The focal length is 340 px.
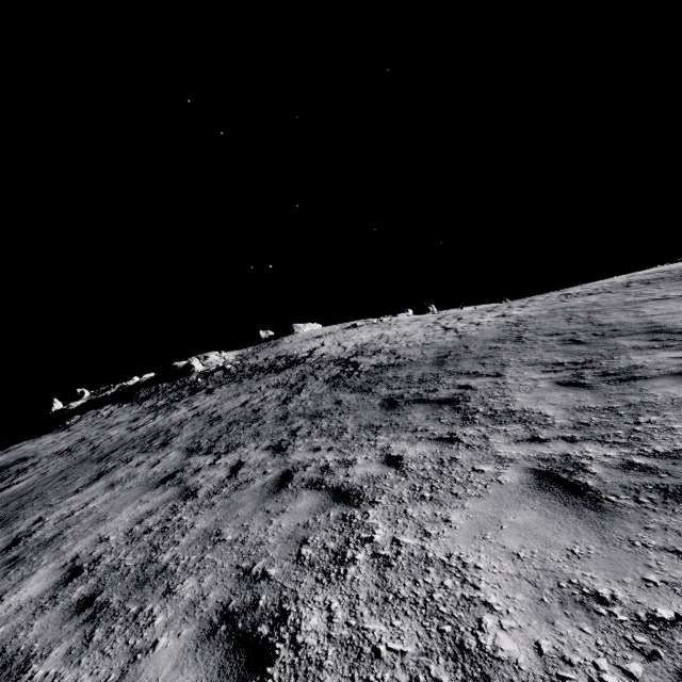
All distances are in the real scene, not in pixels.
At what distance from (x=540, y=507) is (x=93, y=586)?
5.20 m

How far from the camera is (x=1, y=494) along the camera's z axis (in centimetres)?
1248

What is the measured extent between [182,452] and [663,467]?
1120 centimetres

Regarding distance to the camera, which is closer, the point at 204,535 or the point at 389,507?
the point at 389,507

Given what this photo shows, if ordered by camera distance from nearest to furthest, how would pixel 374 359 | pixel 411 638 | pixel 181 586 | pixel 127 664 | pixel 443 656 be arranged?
pixel 443 656 < pixel 411 638 < pixel 127 664 < pixel 181 586 < pixel 374 359

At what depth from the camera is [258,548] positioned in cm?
377

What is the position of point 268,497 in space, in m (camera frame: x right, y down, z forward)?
(-1.12, 2.40, 5.25)

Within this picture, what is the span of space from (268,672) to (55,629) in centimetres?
294

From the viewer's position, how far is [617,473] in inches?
132

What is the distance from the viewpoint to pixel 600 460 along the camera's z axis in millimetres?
3697

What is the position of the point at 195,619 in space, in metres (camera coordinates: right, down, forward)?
(-1.24, 2.38, 2.91)

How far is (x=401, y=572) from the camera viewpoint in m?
2.72

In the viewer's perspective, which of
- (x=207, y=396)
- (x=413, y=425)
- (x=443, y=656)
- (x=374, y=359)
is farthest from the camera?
(x=207, y=396)

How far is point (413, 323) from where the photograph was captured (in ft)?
109

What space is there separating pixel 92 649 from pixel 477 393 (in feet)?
23.9

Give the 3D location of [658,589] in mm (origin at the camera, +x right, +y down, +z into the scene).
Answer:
(1865, 1464, 2006)

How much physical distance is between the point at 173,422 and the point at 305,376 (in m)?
6.66

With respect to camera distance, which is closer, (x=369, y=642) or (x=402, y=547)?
(x=369, y=642)

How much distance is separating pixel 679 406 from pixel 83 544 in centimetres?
921

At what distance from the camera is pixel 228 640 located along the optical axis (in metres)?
2.54

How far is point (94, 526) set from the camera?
645 centimetres

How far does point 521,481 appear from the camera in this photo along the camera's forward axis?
369 centimetres
